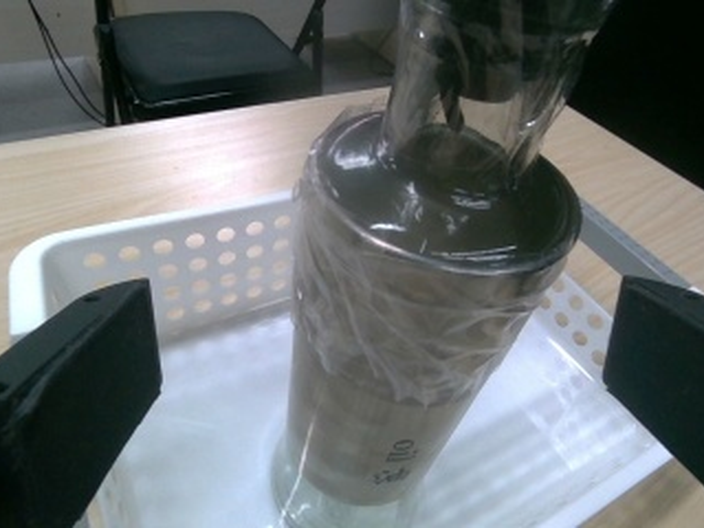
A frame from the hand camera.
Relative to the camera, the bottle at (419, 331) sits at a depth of 90 mm.
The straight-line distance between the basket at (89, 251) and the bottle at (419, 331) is 158 mm.
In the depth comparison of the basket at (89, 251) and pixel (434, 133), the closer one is pixel (434, 133).
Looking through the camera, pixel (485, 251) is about 82 mm away.
